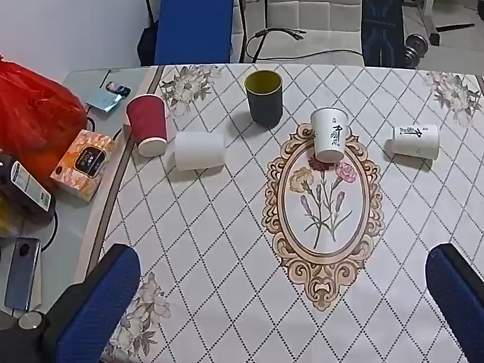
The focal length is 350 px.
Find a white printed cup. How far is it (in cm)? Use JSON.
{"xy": [329, 133], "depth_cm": 61.8}
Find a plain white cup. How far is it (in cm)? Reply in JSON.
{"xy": [198, 149], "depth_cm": 61.4}
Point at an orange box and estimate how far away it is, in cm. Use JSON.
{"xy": [84, 163], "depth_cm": 60.8}
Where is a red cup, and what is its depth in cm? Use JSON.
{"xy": [147, 124], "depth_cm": 64.3}
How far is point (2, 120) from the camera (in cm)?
53.0
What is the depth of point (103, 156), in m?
0.629
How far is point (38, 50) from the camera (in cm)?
72.6
